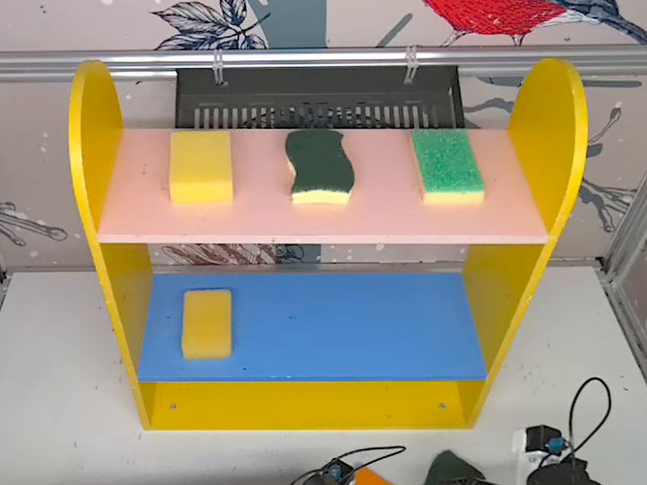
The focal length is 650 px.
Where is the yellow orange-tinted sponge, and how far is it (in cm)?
(206, 313), 94.6 cm
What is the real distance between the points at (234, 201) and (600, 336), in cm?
76.2
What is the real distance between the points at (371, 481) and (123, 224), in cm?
50.4
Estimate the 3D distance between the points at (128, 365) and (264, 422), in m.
0.240
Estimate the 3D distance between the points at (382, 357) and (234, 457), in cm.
27.4
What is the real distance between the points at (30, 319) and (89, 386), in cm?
19.3
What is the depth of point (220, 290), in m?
0.982
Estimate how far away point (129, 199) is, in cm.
73.9
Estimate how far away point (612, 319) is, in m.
1.155
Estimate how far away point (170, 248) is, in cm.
125.2
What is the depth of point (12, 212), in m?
1.181
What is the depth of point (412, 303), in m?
0.984
